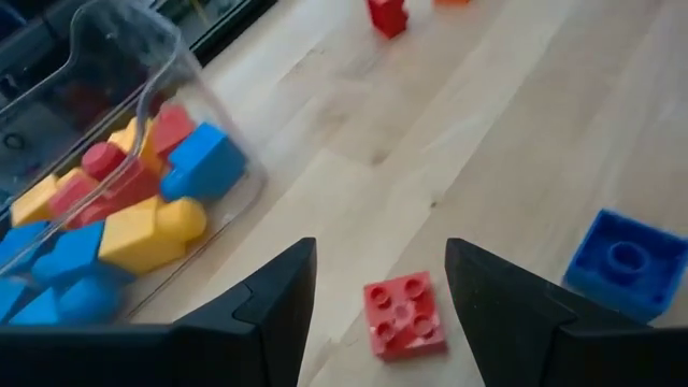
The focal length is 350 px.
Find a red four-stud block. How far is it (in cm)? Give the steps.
Location: (403, 315)
Endpoints: (393, 279), (412, 357)
Size in pixels = sqrt((412 - 393)^2 + (357 - 279)^2) = 80 px
Actual size: about 3.5 cm
Depth = focal length * actual size / size in pixels = 350 * 3.5 / 80 = 15.3 cm
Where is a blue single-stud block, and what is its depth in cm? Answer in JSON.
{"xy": [626, 261], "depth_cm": 14.2}
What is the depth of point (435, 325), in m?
0.150
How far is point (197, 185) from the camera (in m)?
0.236
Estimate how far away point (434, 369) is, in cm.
15.6
